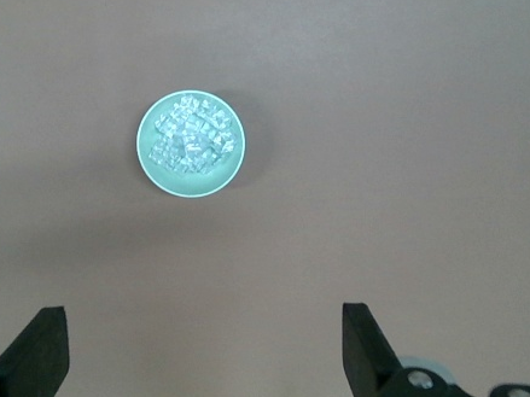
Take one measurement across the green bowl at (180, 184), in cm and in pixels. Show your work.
Physical span ~ 13.6 cm
Edge pixels: (137, 144), (244, 144)
Span in the image = 244 - 137 = 107 px
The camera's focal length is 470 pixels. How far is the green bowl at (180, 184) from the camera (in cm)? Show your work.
Depth = focal length * physical span / span in the image = 470 * 13.6 / 107 = 59.7 cm
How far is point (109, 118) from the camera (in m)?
0.629
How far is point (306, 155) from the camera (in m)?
0.641
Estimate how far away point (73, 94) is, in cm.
62.3
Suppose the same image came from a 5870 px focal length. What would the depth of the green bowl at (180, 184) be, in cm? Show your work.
Depth = focal length * physical span / span in the image = 5870 * 13.6 / 107 = 746.1 cm
